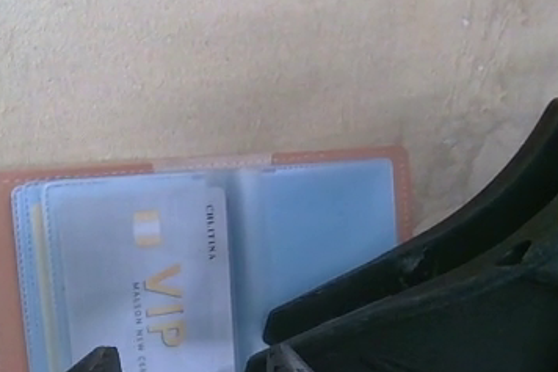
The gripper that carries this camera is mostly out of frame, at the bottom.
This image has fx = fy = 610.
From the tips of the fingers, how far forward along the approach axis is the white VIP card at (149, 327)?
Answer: around 3.3 cm
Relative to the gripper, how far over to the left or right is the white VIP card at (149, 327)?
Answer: left 1.6 cm
